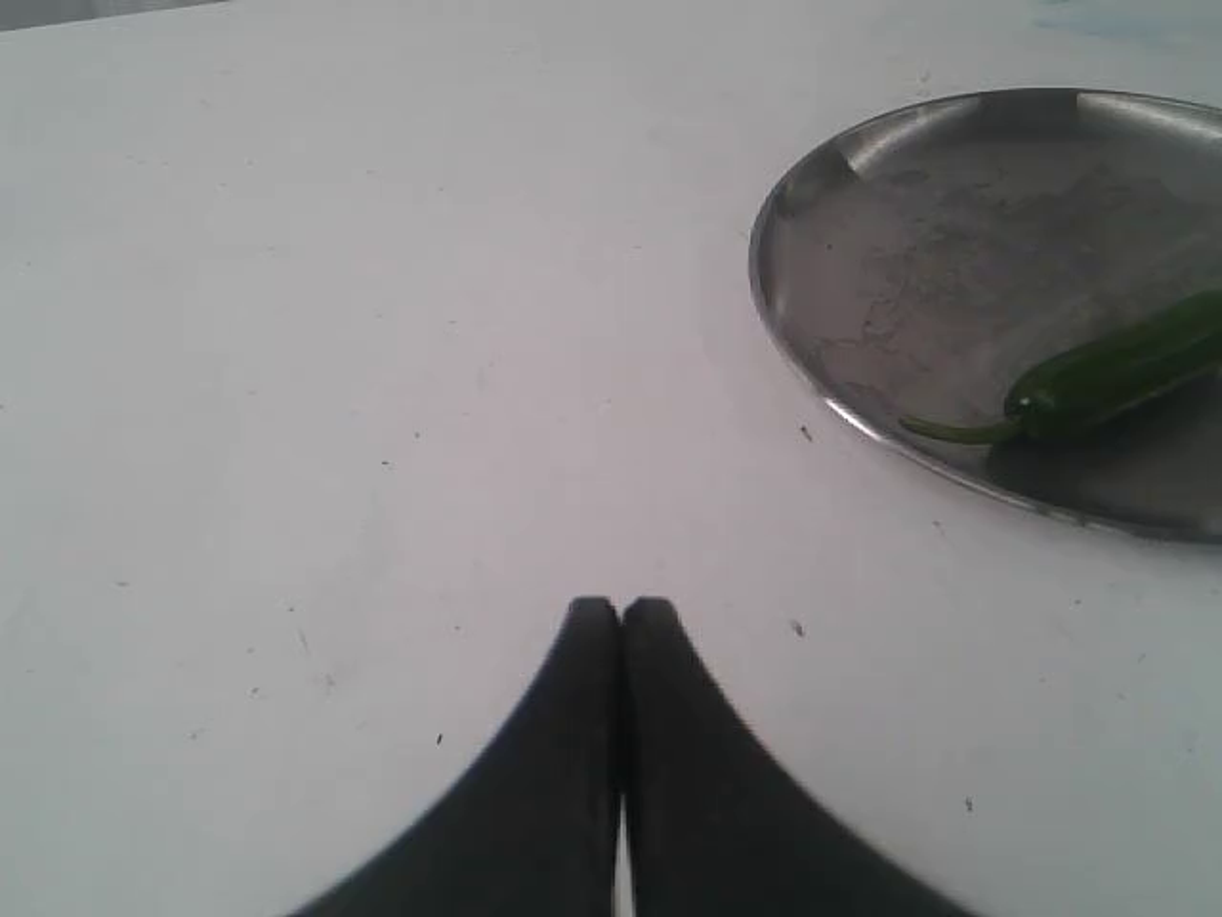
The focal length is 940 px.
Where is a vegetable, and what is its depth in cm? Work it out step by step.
Pixel: (1116, 373)
Edges: (1059, 353), (1091, 429)
Apparent size = √((1091 - 1059)² + (429 - 353)²) = 82 px
Actual size ≈ 2.5 cm
Distance = focal length × actual size / apparent size = 940 × 2.5 / 82 = 28.7 cm
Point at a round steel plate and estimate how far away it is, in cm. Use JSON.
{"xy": [898, 230], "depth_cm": 38.0}
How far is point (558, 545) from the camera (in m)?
0.28
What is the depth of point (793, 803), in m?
0.07
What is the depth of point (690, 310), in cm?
35.5
